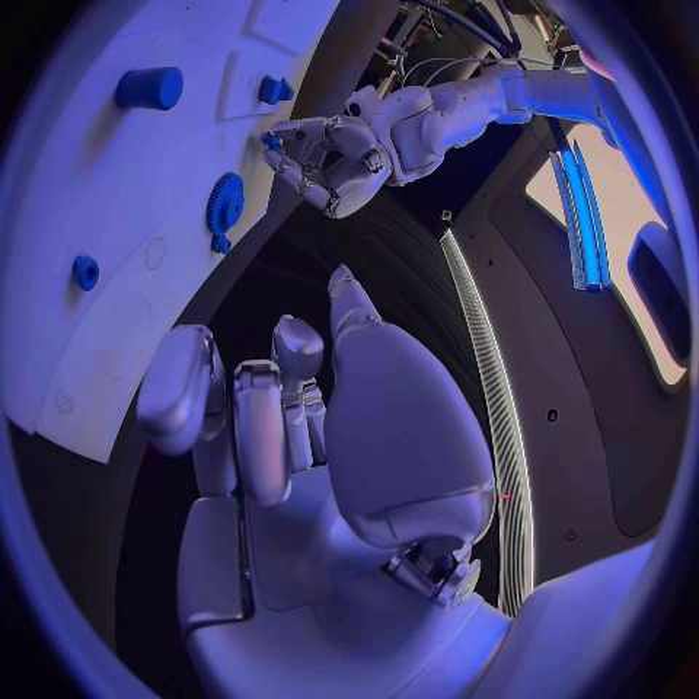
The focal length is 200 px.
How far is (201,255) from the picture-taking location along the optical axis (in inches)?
6.24

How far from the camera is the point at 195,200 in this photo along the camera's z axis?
0.119 meters

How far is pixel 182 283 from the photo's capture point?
14.4 cm
